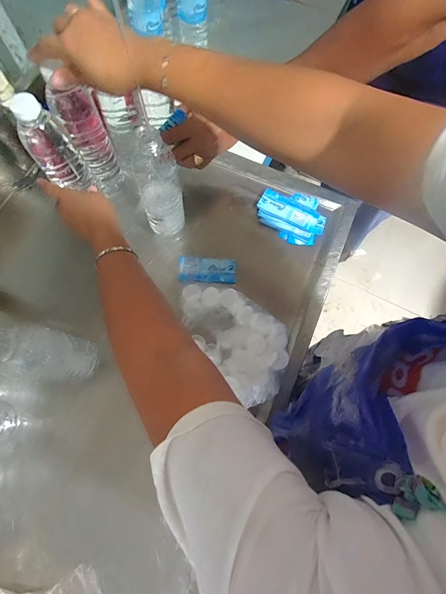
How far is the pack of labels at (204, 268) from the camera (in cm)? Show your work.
Endpoints: (179, 269), (236, 273)
Real size: about 10.0 cm
Apparent size = sqrt((236 - 179)^2 + (273 - 269)^2) = 57 px
Focal length: about 290 px
Depth = focal length * real size / apparent size = 290 * 10.0 / 57 = 50.9 cm
